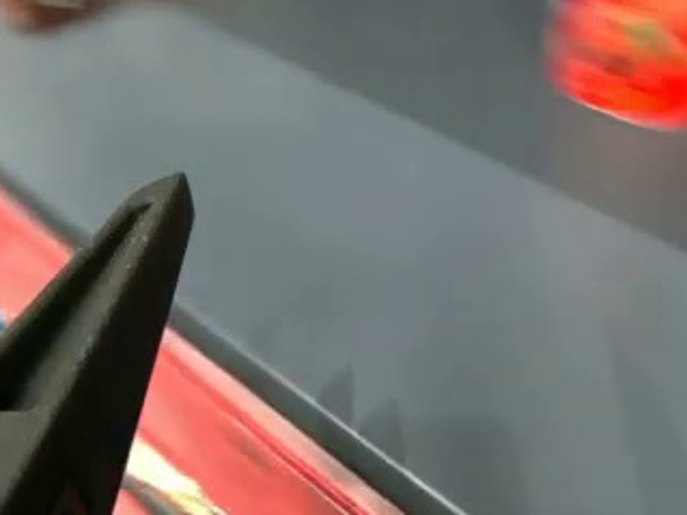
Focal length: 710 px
In the depth comparison of the surface at (347,35) and the surface at (341,162), the closer one is the surface at (341,162).
Looking at the surface at (324,158) and the surface at (186,442), what sits nearer the lens is the surface at (186,442).
Weighing the surface at (591,485) against the surface at (235,367) for camera distance, the nearer is the surface at (591,485).
From the lens, the surface at (595,162) is about 10.1 in away.
The estimated distance from the surface at (591,485) to the surface at (347,35) is 9.5 in.
